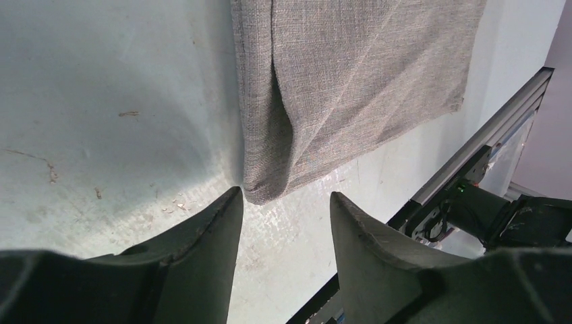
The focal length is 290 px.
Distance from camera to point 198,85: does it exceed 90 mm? Yep.
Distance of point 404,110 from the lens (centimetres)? Approx. 25.1 cm.
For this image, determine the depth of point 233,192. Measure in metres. Approx. 0.136 m.
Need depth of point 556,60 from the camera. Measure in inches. Approx. 19.2 in.
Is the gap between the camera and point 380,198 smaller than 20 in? Yep.
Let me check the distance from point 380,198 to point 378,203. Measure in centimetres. Approx. 0.6 cm.
